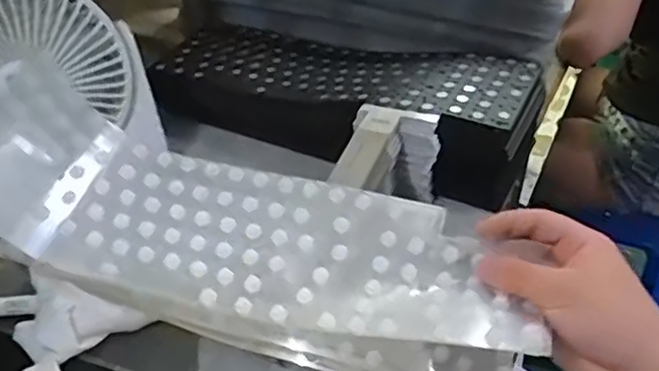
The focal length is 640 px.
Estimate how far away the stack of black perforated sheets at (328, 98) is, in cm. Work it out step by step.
Edge pixels: (152, 64), (525, 170)
Physical size ≈ 37.9 cm
Size in the image = √((525 - 152)² + (170 - 64)²) = 388 px
Distance from the camera = focal length · physical size / size in the image = 640 · 37.9 / 388 = 62.5 cm
